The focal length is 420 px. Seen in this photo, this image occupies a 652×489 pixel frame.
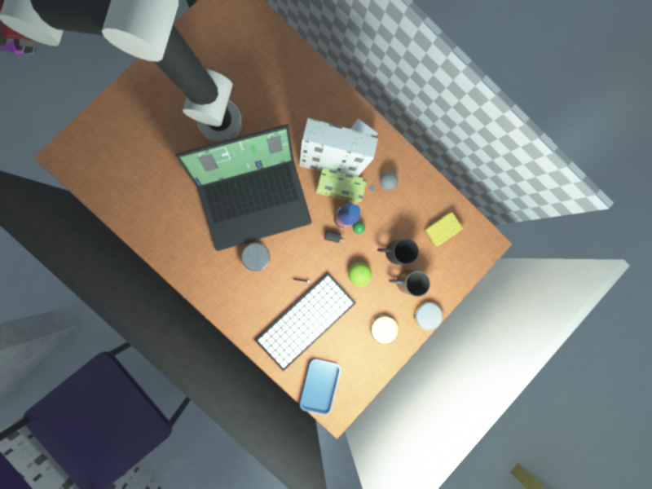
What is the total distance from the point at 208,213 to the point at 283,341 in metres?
0.443

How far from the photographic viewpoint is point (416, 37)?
1086 mm

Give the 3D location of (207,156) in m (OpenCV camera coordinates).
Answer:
(-0.316, -0.233, 1.110)

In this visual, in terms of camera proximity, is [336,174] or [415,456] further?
[336,174]

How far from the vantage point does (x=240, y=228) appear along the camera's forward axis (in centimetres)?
124.9

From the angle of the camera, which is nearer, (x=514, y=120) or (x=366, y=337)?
(x=514, y=120)

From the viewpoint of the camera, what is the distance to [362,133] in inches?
39.59

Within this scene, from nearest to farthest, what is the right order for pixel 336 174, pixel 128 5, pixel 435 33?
pixel 128 5, pixel 435 33, pixel 336 174

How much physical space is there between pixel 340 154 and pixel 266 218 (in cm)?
33.6

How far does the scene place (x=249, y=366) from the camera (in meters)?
1.480

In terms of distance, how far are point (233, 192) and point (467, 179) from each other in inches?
32.75

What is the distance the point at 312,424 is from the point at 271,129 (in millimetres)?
1033

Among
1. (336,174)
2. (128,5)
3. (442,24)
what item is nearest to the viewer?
(128,5)

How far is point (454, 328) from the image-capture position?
4.595ft

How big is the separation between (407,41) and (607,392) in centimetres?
227.9

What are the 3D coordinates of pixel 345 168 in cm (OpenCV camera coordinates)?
(5.4, -21.5, 117.3)

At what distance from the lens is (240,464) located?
7.050 ft

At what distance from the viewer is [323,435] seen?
7.185 feet

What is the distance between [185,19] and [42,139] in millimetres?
1321

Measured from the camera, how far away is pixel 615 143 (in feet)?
7.797

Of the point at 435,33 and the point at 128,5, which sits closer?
the point at 128,5

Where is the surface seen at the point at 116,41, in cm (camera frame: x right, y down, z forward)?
(-36.6, -35.5, 72.7)

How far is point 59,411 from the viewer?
1646 mm
